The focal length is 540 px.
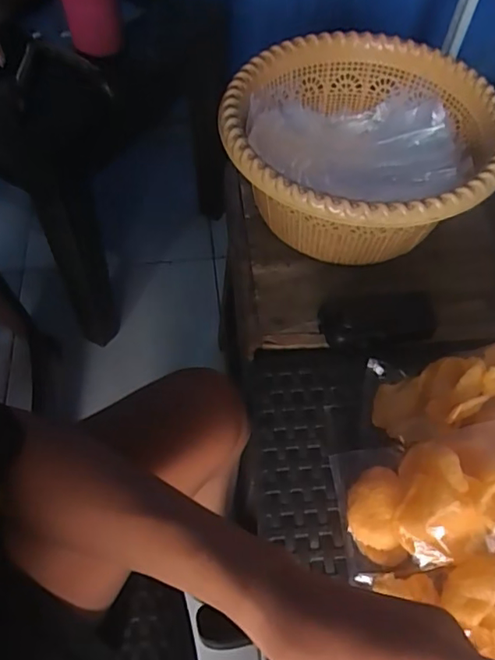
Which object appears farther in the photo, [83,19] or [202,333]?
[202,333]

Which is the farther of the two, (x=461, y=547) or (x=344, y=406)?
(x=344, y=406)

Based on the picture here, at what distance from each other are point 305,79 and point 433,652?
55.0cm

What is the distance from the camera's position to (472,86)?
0.55 meters

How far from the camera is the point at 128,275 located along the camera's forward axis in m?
1.07

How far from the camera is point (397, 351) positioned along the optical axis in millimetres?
531

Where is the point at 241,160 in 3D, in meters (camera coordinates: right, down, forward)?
(-0.006, -0.149, 0.478)

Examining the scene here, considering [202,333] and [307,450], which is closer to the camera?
[307,450]

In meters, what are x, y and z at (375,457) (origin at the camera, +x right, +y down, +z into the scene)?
(0.100, 0.100, 0.431)

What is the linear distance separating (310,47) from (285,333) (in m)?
0.31

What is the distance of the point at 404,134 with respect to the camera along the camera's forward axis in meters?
0.58

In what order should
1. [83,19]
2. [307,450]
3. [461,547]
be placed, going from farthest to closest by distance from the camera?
[83,19] > [307,450] > [461,547]

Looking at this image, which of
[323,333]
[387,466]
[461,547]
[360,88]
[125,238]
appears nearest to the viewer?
[461,547]

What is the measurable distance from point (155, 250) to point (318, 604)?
909 mm

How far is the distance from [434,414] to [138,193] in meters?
0.71

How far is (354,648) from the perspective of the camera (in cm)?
25.4

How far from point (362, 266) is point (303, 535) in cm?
27.2

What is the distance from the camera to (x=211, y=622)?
0.75 m

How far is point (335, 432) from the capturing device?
46.8 cm

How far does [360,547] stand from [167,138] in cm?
67.9

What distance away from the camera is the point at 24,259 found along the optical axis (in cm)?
111.6

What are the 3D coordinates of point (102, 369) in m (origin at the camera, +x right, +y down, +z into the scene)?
(-0.278, 0.076, 1.030)

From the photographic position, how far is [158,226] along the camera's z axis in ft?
3.49
